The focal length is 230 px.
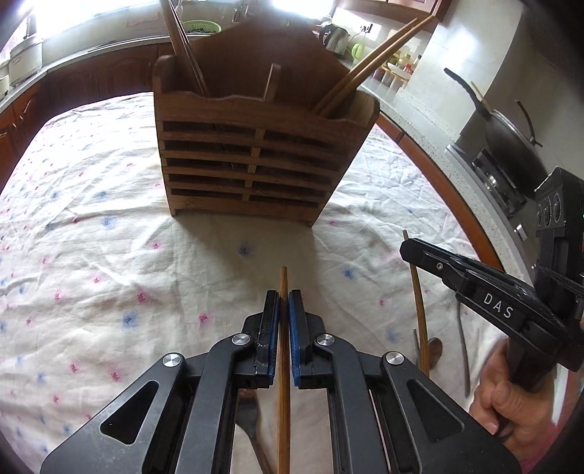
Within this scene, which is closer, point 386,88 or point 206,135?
point 206,135

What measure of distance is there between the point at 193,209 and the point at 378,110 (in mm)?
175

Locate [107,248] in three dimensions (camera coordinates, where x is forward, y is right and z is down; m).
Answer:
(0.151, -0.148, 0.008)

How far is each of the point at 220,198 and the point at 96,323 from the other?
0.146 metres

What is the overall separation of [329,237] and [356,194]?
0.298 feet

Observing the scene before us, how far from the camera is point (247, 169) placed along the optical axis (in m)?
0.162

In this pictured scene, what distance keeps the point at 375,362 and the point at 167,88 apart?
17.0 centimetres

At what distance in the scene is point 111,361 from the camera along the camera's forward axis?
0.106 meters

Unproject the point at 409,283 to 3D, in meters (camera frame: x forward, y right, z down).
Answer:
(0.218, 0.142, 0.049)

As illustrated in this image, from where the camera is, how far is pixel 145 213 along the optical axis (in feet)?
0.595

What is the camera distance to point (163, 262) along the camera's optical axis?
162 millimetres

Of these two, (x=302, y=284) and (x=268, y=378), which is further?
(x=302, y=284)

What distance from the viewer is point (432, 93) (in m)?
0.590

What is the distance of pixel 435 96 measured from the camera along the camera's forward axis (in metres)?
0.586

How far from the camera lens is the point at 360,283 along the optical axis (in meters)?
0.201

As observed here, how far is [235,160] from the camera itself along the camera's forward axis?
0.152 meters

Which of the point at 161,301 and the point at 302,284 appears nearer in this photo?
the point at 161,301

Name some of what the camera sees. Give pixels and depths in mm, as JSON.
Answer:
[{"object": "wooden holder", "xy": [251, 152], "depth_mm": 148}, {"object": "tablecloth", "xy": [91, 219], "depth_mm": 159}, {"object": "wooden chopstick", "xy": [283, 364], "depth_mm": 107}]
